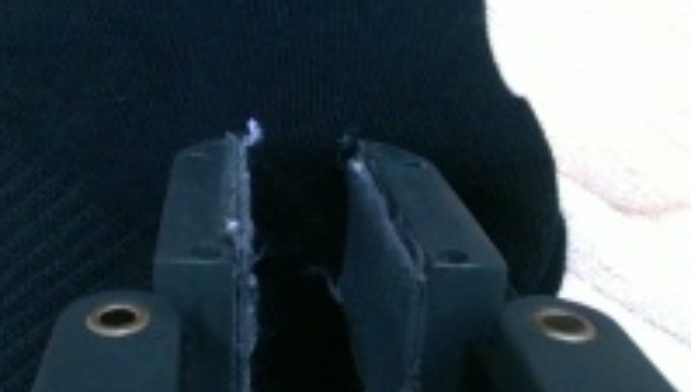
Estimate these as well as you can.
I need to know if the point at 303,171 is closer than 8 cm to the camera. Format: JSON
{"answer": false}
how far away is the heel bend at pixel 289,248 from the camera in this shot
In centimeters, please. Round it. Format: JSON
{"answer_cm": 10}
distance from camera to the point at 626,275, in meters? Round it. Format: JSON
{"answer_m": 0.12}
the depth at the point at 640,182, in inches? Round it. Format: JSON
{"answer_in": 5}
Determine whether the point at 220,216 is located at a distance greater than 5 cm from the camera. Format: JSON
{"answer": true}
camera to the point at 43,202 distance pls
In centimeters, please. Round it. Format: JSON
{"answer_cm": 10}
